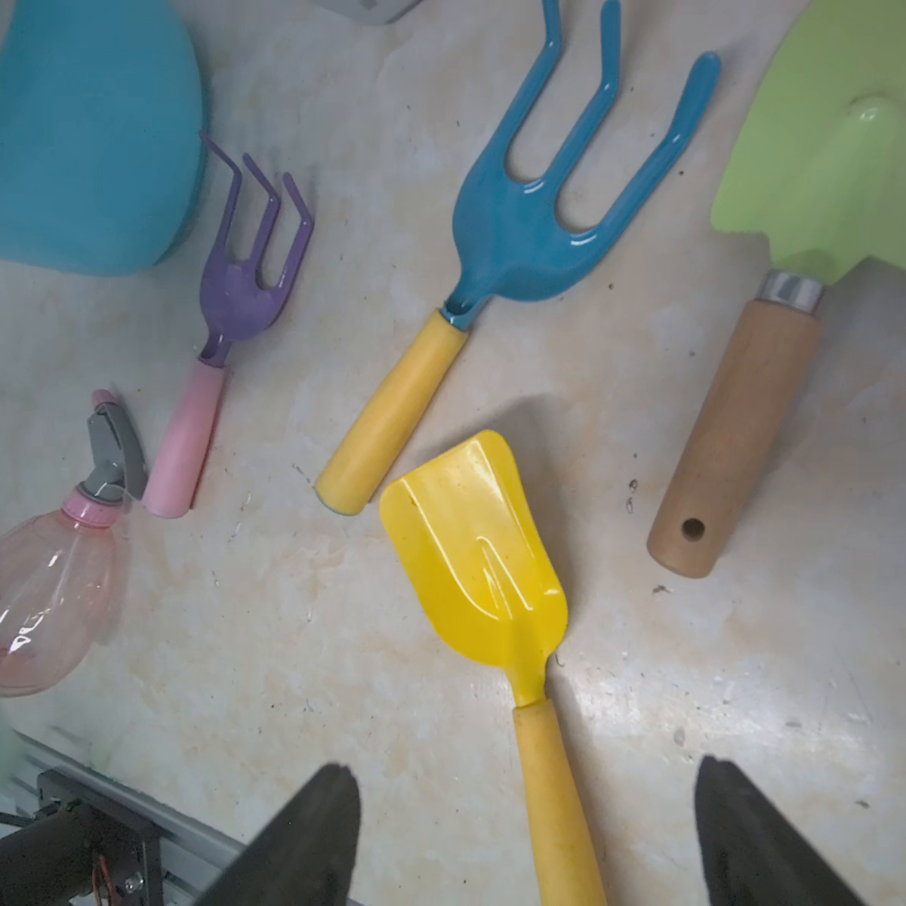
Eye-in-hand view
**What's the forward offset of the yellow shovel near (479,564) from the fingertips along the tool axis? Measure in cm. Return JSON.**
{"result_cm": 10.8}

**The yellow shovel near (479,564) sideways from the fingers: how far? Measure in cm. Return JSON. Count right as positive.**
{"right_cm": -2.1}

